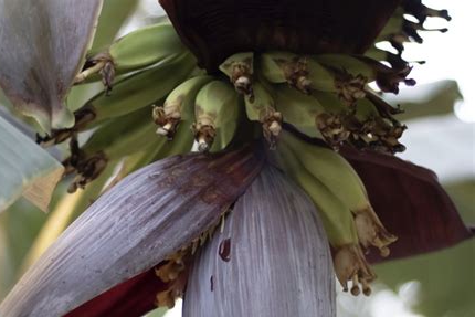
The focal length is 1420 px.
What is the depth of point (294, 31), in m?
0.781
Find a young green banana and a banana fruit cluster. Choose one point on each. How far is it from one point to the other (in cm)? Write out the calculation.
Young green banana: at (331, 223), depth ~ 80.6 cm
Banana fruit cluster: at (253, 113), depth ~ 79.3 cm
Gap in the image plane ~ 7.6 cm
Depth gap = 80.6 - 79.3 = 1.3 cm
Distance = sqrt(gap in the image plane**2 + depth gap**2) = sqrt(7.6**2 + 1.3**2) = 7.7 cm
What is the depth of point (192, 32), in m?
0.782
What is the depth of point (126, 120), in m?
0.847
